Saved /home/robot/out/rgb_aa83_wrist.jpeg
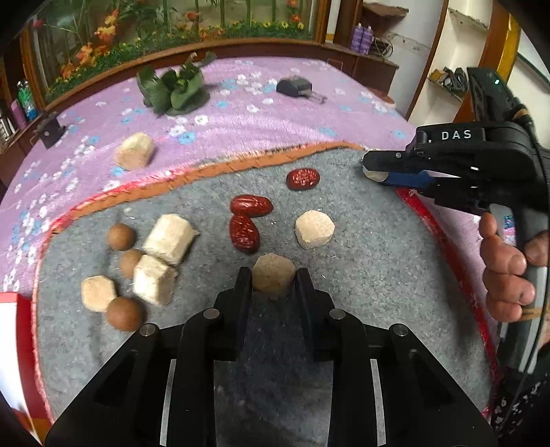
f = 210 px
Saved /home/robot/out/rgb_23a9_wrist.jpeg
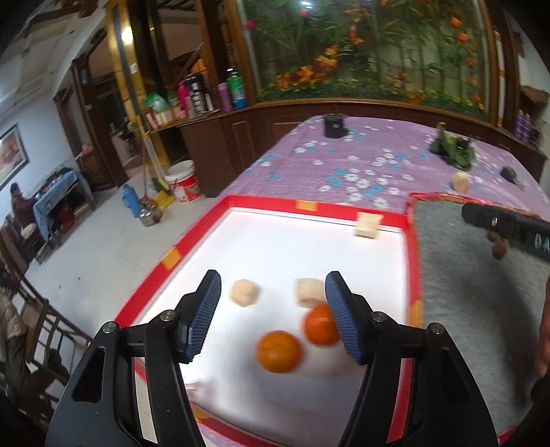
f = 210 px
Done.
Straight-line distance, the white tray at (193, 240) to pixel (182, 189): 1.750m.
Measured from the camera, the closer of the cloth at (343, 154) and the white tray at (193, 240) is the white tray.
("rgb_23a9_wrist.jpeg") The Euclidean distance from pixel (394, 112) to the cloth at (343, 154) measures 1.011m.
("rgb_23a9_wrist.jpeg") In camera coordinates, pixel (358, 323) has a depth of 0.070m.
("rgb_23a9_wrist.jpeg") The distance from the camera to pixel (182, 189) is 1.816m.
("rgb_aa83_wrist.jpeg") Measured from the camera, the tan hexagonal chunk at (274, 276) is 0.117m away.
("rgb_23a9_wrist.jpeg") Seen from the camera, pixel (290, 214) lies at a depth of 0.291m.
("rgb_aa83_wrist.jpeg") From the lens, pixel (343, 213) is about 0.173m away.
